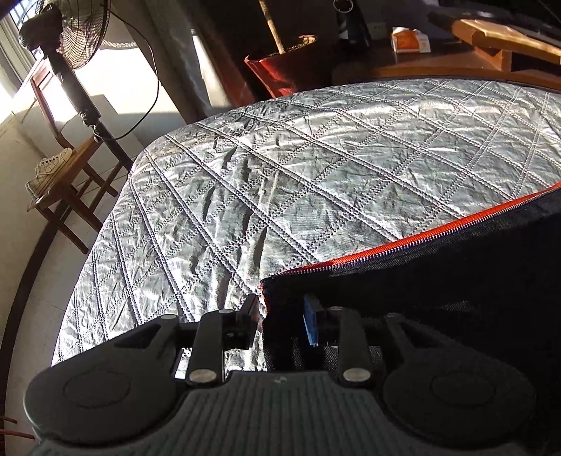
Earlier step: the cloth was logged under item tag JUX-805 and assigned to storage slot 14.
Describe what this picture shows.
A black gripper is held over a bed with a grey quilted cover and a dark cloth with red edging, with a fan, a wooden seat and a plant pot in the background.
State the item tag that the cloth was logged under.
The cloth was logged under item tag JUX-805.
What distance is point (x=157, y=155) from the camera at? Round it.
38 cm
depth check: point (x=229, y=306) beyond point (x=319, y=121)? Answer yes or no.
no
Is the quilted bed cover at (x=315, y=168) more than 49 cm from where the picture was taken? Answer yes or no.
no
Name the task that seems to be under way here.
Handling or folding a dark cloth
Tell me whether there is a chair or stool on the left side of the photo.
Yes, there is.
